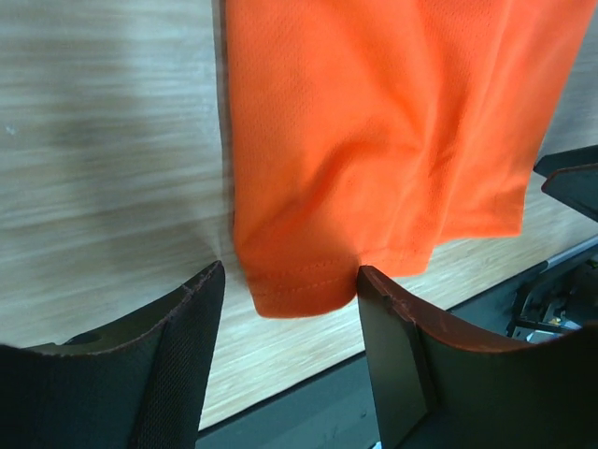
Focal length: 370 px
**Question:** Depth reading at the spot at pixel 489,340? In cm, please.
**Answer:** 7.1 cm.

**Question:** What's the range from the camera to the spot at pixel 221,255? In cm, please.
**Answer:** 14.9 cm.

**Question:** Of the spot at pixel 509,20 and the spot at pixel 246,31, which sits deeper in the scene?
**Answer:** The spot at pixel 509,20.

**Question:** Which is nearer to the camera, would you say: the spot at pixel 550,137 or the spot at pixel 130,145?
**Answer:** The spot at pixel 130,145.

